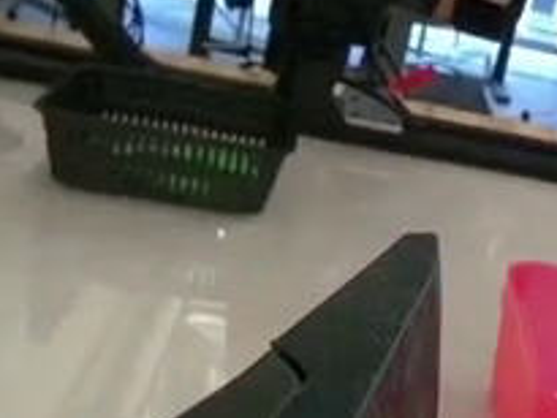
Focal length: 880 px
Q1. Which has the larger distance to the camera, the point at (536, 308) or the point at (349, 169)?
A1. the point at (349, 169)

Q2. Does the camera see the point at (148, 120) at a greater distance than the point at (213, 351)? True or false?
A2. true

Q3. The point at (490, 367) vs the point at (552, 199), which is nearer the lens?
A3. the point at (490, 367)

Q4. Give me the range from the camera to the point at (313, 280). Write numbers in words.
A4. five hundred twenty-two millimetres

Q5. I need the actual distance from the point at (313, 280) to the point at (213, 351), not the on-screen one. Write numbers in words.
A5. ninety-six millimetres

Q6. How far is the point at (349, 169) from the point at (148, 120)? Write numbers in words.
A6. one hundred fifty-one millimetres

